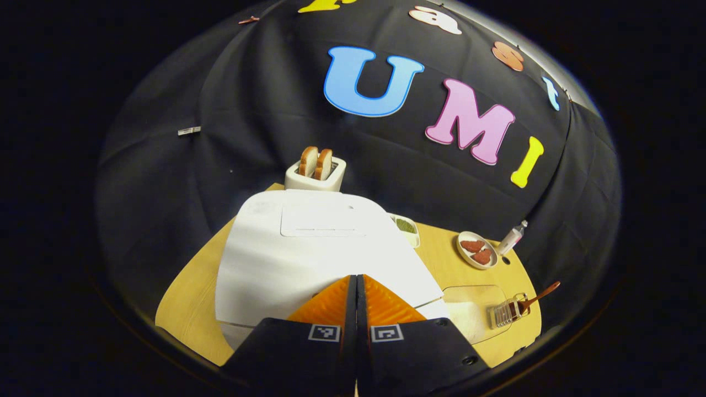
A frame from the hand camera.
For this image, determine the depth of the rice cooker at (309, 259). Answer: 6.8 inches
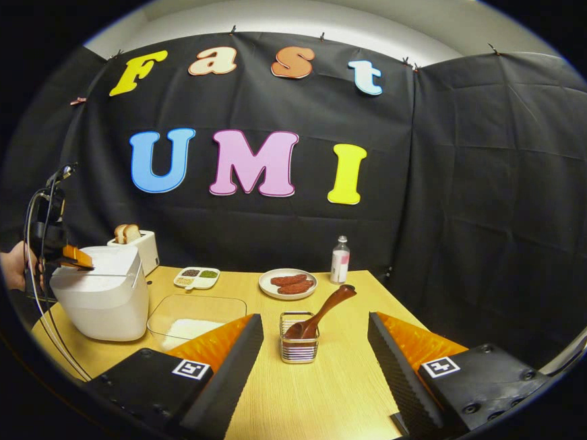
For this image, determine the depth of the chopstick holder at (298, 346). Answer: 13.4 inches
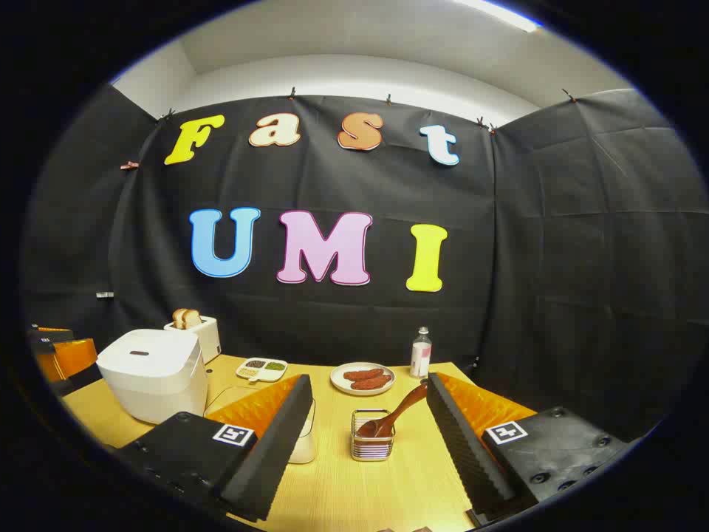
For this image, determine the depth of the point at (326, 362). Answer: 35.0 inches
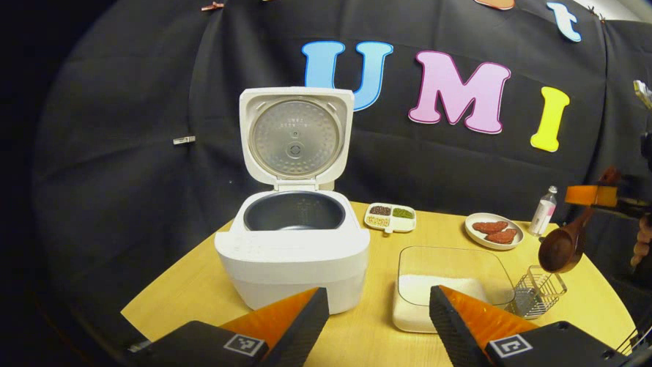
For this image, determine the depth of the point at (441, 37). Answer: 23.0 inches
